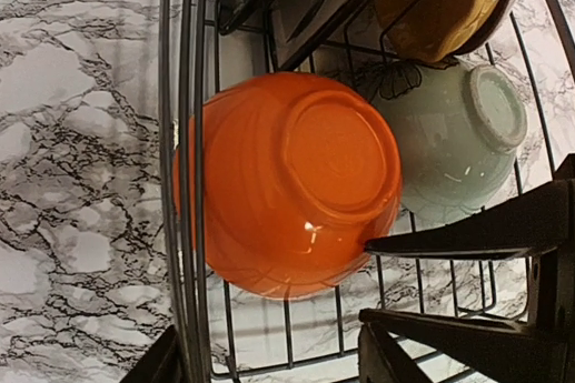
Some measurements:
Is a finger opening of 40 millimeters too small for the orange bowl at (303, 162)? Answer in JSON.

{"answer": true}

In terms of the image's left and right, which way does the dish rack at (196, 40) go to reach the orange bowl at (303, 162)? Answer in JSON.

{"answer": "right"}

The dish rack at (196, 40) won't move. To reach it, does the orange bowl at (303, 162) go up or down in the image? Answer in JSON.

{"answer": "up"}

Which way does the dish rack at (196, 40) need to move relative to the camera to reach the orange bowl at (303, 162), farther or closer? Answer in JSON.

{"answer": "closer"}

